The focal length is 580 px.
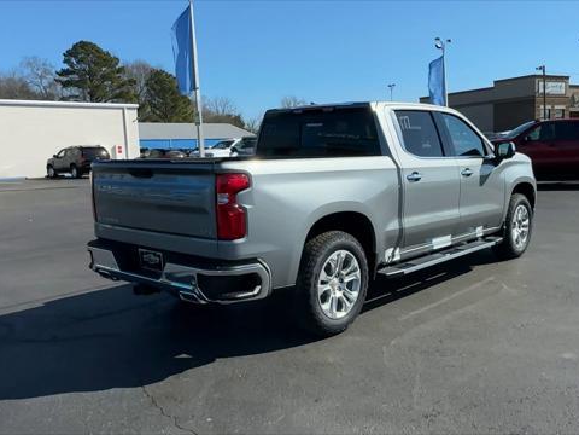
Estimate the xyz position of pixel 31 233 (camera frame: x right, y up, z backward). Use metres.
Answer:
(-4.96, -0.31, -11.28)

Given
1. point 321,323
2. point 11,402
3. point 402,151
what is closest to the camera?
point 11,402

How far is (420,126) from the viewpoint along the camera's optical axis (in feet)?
19.0

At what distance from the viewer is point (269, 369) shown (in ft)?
13.6

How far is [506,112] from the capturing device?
206ft

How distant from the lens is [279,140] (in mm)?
6107

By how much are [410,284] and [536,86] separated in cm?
6030

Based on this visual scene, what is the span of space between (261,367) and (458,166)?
3.14 m

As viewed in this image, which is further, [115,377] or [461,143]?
[461,143]

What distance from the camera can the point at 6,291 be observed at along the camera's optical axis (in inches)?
264

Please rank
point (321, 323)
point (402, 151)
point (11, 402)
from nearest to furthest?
1. point (11, 402)
2. point (321, 323)
3. point (402, 151)

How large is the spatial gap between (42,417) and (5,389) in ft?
2.02

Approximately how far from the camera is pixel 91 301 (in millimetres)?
6114

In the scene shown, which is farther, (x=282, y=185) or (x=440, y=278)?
(x=440, y=278)

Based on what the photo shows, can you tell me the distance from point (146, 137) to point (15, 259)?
5817 centimetres

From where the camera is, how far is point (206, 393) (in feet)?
12.5

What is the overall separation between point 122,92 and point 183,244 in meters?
71.0

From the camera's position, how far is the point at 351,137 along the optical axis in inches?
214

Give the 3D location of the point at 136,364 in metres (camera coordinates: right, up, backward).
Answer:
(-1.13, -1.09, -4.32)

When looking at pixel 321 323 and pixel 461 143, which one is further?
pixel 461 143

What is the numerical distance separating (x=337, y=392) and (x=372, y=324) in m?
1.34

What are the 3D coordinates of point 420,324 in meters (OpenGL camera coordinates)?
(1.13, -0.92, -4.96)

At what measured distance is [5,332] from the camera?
204 inches
